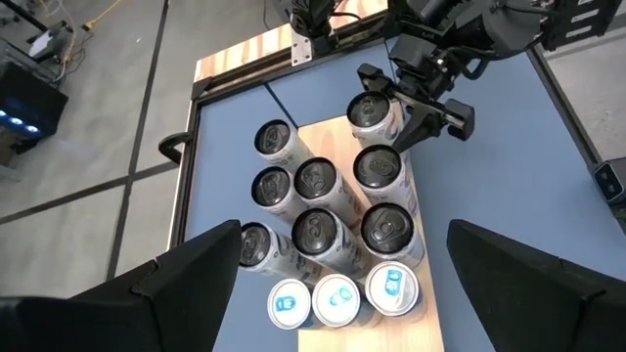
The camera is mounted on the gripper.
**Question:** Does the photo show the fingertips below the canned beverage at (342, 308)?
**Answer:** No.

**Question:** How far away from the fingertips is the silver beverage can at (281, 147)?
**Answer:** Estimated at 30.4 cm.

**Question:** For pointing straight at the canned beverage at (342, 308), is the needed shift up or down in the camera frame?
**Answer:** The answer is down.

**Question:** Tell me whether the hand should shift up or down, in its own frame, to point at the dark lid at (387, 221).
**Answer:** Shift down.

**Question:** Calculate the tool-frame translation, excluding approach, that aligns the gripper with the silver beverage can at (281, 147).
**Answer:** Shift 5.5 cm left and 4.5 cm down.

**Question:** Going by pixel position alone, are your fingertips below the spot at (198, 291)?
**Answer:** No.

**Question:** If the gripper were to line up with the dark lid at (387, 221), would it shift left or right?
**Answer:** I'd say right.

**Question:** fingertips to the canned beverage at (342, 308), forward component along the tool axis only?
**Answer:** I'd say 15.7 cm.

